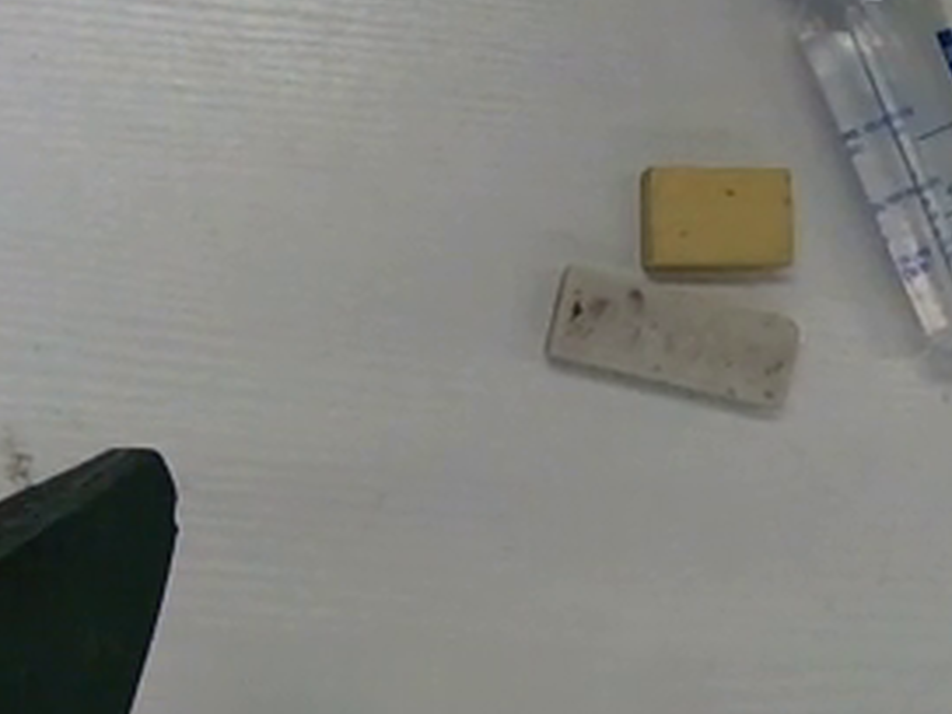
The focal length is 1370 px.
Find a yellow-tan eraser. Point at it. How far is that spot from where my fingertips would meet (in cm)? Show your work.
Where the fingertips would meet: pixel (575, 486), depth ~ 14.9 cm
Yellow-tan eraser: pixel (705, 218), depth ~ 30.1 cm
Forward = object depth - fingertip depth = 30.1 - 14.9 = 15.2 cm
Right of the fingertips ~ 2.3 cm
Down from the fingertips ~ -4.1 cm
Distance = sqrt(forward**2 + right**2 + down**2) = sqrt(15.2**2 + 2.3**2 + (-4.1)**2) = 15.9 cm
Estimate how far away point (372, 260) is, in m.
0.296
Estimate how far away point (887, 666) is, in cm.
31.7
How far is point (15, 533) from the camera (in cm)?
11.6
